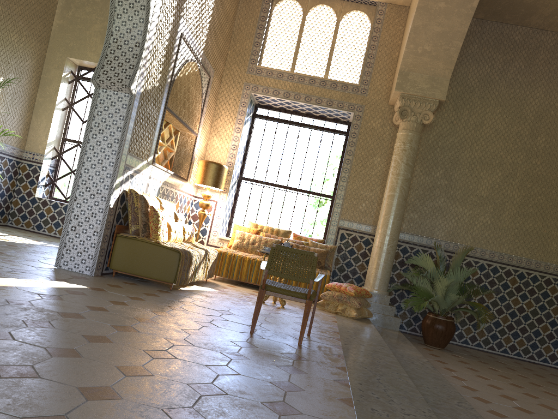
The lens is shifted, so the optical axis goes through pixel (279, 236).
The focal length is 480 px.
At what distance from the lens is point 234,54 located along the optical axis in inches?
513

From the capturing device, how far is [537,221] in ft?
40.1

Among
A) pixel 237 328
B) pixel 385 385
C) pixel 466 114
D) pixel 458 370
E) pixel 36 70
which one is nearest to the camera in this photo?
pixel 385 385

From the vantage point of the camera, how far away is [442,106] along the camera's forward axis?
12.5 m

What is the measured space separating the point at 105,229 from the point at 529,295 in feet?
33.5

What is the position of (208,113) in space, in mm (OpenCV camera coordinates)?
(-1825, -3195, 12575)

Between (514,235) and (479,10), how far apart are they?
5.74 m

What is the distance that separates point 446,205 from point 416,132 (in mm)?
2113

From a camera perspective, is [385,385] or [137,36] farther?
[137,36]

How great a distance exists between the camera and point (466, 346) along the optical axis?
483 inches

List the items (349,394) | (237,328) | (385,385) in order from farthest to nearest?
(237,328) > (385,385) > (349,394)

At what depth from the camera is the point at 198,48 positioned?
10.7 meters

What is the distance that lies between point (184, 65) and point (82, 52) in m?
5.13

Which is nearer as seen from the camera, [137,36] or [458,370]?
[137,36]

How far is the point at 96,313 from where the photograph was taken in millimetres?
5487

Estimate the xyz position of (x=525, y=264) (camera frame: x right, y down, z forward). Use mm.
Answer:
(6239, 704, 12207)

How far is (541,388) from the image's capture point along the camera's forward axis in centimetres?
896

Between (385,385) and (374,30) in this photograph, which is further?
(374,30)

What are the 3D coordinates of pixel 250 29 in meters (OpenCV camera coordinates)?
(-0.77, -5.59, 13.03)

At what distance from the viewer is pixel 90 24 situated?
13.4m

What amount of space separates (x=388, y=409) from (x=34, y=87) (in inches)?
519

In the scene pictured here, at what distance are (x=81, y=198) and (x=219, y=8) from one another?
621 cm

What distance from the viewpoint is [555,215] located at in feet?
39.9
